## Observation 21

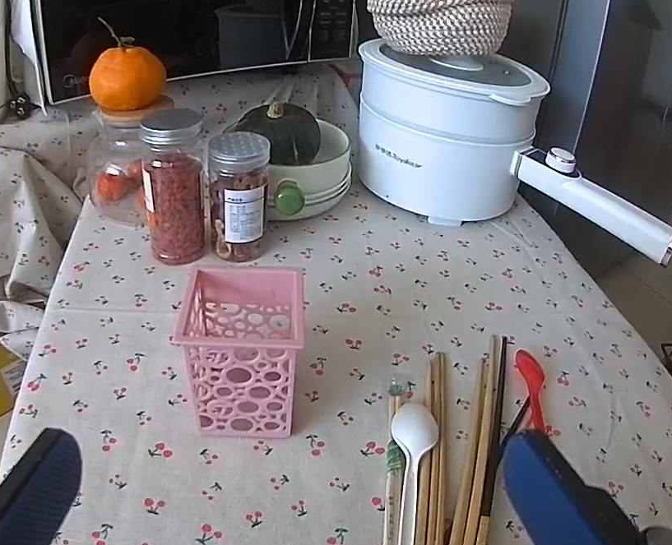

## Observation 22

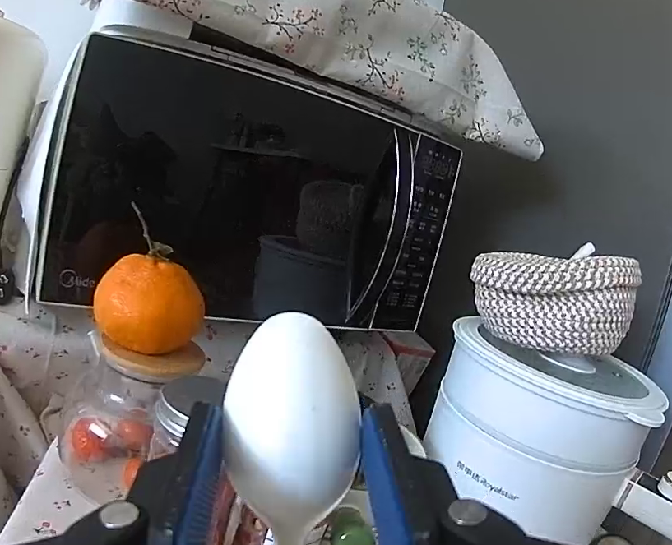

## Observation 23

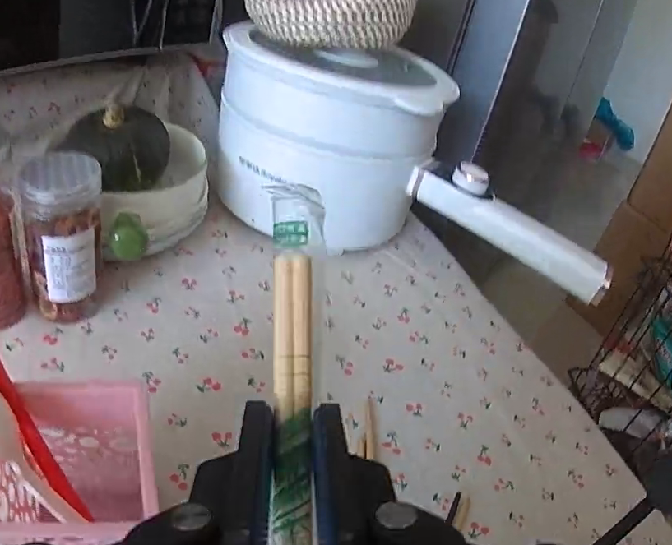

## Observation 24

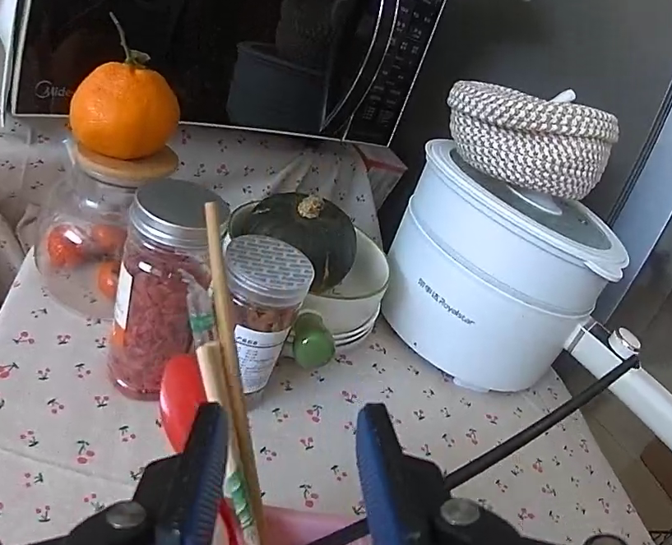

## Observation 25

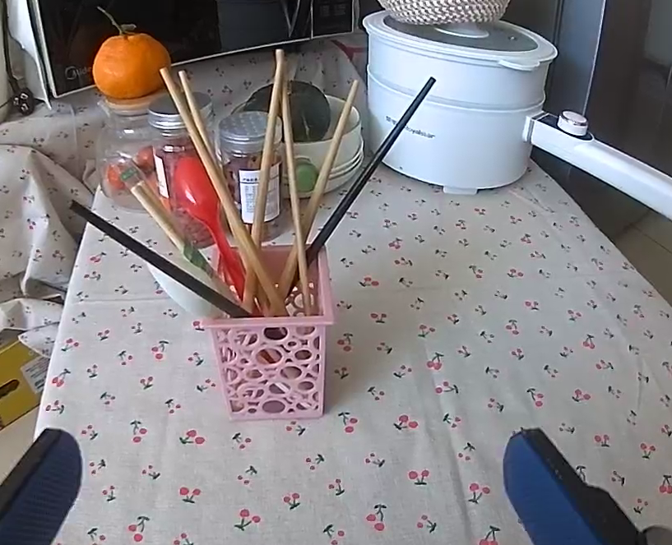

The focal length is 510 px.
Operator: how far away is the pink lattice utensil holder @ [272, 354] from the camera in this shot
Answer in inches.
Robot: 12.2 inches.
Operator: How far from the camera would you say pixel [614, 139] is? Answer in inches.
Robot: 29.7 inches.
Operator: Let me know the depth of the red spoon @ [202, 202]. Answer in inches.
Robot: 12.6 inches.
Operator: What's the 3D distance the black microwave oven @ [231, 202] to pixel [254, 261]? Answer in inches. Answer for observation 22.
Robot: 2.6 inches.
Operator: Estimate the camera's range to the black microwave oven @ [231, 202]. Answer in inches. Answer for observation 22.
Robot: 18.5 inches.
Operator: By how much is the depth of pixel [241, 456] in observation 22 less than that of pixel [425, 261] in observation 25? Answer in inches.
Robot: 15.1 inches.
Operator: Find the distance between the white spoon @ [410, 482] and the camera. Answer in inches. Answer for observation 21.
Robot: 12.7 inches.
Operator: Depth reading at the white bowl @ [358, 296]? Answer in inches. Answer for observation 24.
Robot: 16.2 inches.
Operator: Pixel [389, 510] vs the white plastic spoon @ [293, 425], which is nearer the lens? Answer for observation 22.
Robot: Pixel [389, 510].
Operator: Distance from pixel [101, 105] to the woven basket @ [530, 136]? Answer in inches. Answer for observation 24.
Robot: 13.9 inches.
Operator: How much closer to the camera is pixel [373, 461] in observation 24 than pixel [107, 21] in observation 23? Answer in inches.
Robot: 14.7 inches.
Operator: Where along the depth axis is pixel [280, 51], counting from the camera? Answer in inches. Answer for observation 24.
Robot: 19.0 inches.
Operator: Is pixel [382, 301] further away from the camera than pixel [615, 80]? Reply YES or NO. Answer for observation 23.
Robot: NO.
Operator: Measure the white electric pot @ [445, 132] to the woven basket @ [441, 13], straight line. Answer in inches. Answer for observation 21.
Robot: 5.4 inches.
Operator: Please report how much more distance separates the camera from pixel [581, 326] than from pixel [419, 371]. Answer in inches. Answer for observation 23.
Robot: 27.9 inches.
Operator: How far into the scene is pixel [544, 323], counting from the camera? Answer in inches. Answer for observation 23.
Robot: 42.5 inches.
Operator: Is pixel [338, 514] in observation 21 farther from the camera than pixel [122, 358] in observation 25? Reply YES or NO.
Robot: NO.
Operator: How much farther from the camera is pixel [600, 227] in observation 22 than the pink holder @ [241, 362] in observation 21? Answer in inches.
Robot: 12.7 inches.
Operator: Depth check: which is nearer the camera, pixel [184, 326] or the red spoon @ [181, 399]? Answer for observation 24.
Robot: The red spoon @ [181, 399].
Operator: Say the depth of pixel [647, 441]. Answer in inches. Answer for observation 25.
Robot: 13.0 inches.
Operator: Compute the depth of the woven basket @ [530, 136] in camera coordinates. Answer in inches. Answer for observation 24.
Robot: 16.5 inches.
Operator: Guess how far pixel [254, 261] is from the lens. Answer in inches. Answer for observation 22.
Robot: 19.8 inches.
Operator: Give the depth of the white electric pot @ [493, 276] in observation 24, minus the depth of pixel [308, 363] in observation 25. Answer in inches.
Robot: 4.1 inches.
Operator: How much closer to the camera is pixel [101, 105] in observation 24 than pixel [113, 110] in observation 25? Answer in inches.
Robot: 6.8 inches.
